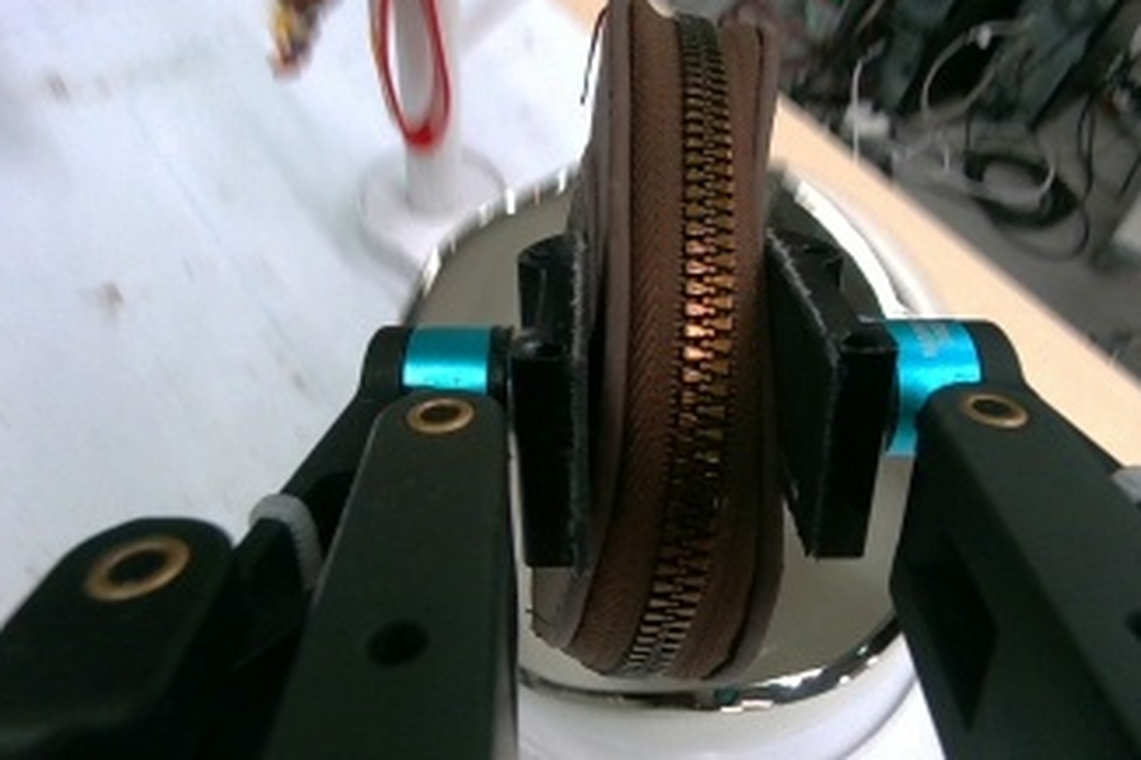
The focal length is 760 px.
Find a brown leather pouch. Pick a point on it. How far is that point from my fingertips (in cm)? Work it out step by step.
Where the fingertips would meet: pixel (671, 383), depth ≈ 11.2 cm
Brown leather pouch: pixel (659, 611), depth ≈ 10.1 cm
Ahead = object depth - fingertip depth = 10.1 - 11.2 = -1.1 cm
Right of the fingertips ≈ -0.2 cm
Down from the fingertips ≈ 3.0 cm
Distance = sqrt(ahead^2 + right^2 + down^2) = sqrt((-1.1)^2 + (-0.2)^2 + 3.0^2) = 3.2 cm
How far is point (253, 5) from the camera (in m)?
0.367
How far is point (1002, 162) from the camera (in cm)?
141.8
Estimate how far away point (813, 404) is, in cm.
8.7
